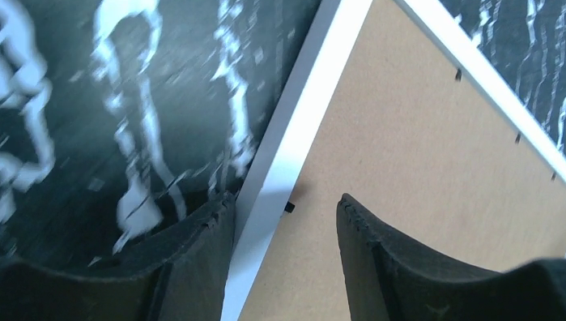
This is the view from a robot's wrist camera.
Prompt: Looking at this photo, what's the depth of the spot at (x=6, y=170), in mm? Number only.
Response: 107

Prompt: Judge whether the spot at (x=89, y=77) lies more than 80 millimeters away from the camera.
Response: Yes

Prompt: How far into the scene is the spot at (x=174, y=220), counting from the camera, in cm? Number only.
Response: 14.0

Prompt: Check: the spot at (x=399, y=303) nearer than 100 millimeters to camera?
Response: Yes

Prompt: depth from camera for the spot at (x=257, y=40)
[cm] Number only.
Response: 14.3

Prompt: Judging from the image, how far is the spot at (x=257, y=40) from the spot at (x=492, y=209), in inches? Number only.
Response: 9.5

